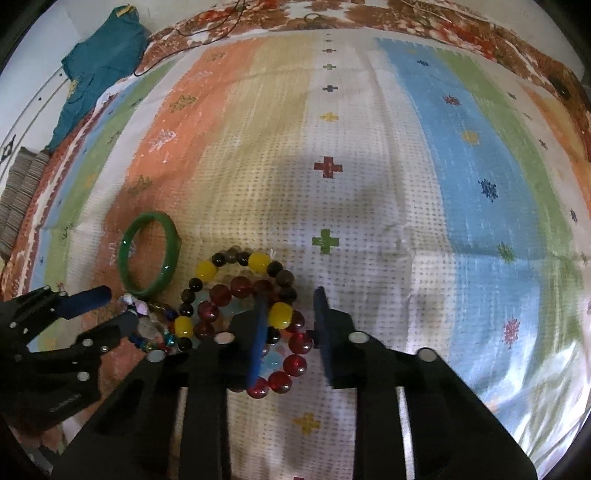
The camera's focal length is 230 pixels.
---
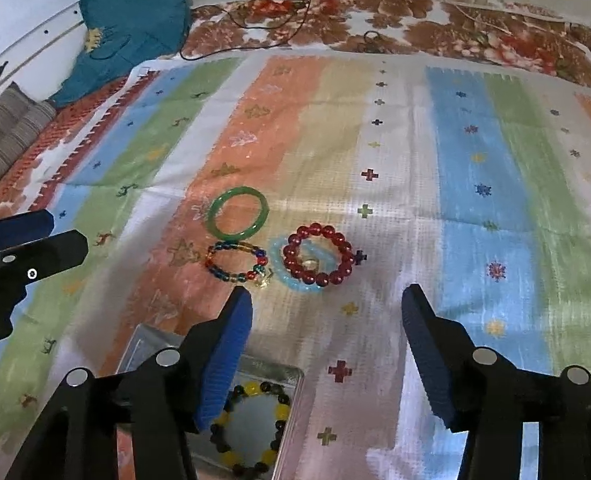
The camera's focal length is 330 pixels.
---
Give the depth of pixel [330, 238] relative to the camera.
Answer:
34.1 centimetres
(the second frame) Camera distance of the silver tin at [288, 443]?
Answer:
19.4 centimetres
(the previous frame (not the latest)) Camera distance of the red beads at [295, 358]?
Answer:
11.3 centimetres
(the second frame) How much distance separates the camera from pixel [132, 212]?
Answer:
40.9 centimetres
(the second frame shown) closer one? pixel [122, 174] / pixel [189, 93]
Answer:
Pixel [122, 174]
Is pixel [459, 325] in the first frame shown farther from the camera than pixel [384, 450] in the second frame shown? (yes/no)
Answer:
No
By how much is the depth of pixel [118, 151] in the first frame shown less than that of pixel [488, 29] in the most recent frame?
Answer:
34.3 centimetres
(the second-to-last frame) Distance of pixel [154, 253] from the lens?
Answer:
16.2 centimetres
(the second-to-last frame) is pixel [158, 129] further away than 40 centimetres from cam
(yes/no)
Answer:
No
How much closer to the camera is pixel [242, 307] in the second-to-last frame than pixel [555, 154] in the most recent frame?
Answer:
23.2 centimetres
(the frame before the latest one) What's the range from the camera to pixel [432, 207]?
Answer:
13.6 centimetres
